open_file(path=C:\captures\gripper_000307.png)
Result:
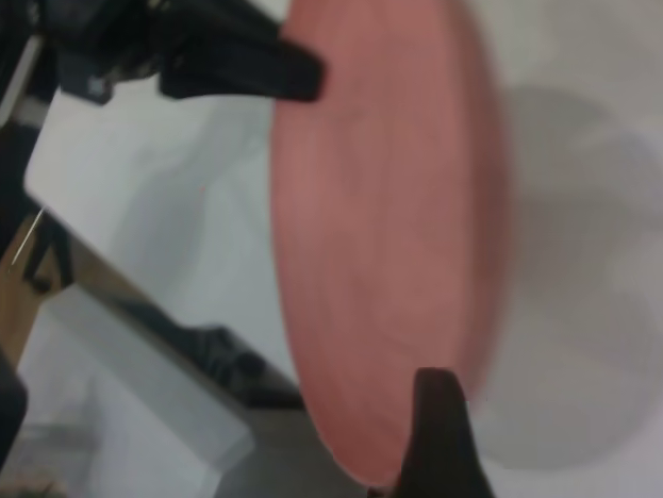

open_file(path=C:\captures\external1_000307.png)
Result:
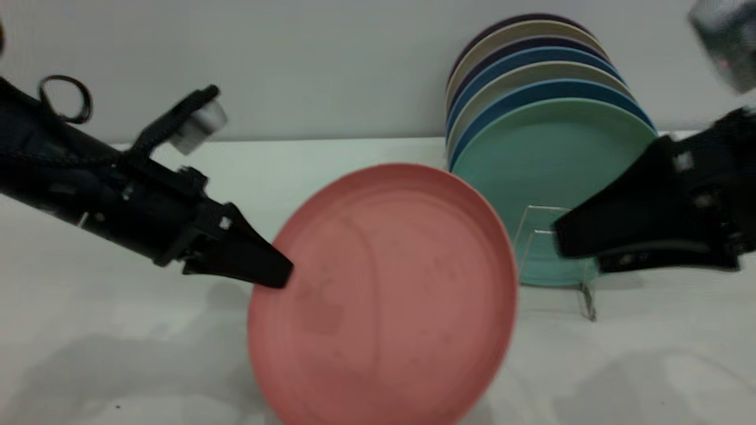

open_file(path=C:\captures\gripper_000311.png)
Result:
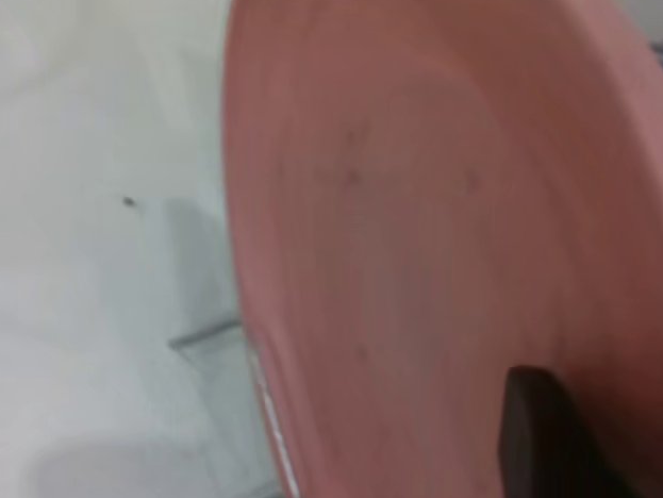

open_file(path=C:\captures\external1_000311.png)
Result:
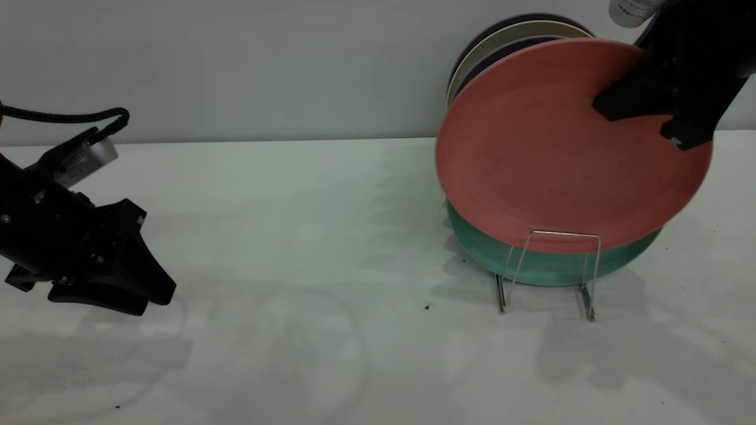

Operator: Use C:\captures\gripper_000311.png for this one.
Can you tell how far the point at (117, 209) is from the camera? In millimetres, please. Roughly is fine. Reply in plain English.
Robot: The z-distance from the camera to the point at (117, 209) is 332 millimetres.
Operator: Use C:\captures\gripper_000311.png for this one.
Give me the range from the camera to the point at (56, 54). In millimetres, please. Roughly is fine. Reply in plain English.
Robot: The picture puts the point at (56, 54) at a depth of 341 millimetres.
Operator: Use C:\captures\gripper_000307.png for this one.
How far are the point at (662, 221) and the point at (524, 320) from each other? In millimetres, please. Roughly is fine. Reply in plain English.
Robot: From the point at (662, 221) to the point at (524, 320) it is 81 millimetres.
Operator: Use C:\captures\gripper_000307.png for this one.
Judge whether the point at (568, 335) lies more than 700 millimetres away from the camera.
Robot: no
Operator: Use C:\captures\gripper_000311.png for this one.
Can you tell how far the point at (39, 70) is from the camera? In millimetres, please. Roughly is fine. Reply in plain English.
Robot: The point at (39, 70) has a depth from the camera of 335 millimetres.
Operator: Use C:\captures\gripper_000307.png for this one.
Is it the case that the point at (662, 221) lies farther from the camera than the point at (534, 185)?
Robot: no
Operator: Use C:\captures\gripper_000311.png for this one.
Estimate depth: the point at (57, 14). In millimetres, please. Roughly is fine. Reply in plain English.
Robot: By my estimate, the point at (57, 14) is 347 millimetres from the camera.
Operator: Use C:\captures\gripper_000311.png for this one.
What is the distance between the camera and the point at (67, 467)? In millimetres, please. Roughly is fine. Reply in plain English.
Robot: The point at (67, 467) appears at a camera distance of 289 millimetres.
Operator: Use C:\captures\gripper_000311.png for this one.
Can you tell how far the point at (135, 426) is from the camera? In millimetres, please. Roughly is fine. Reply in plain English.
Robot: The range from the camera to the point at (135, 426) is 306 millimetres.
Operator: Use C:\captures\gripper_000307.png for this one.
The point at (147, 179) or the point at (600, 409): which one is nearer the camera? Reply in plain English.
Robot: The nearer to the camera, of the point at (147, 179) and the point at (600, 409), is the point at (600, 409).
